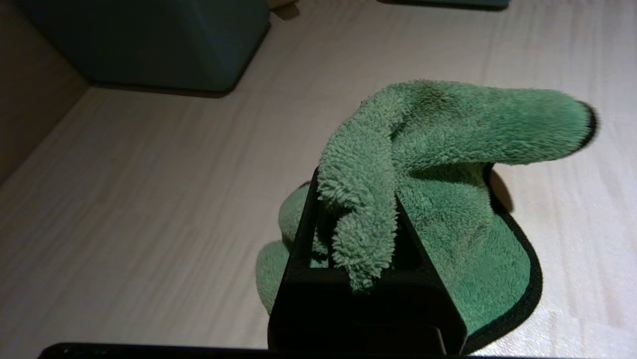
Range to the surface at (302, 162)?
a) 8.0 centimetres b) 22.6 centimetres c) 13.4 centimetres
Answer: b
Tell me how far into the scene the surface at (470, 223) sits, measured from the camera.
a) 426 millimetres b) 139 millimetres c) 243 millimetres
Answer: b
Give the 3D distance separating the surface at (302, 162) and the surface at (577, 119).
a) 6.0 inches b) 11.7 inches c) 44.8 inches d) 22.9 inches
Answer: a
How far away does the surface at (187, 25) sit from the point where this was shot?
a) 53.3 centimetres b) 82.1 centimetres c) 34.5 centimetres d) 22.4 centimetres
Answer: d
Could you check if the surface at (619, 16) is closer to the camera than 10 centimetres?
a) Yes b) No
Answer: b
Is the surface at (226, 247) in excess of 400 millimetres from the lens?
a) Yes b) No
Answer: b
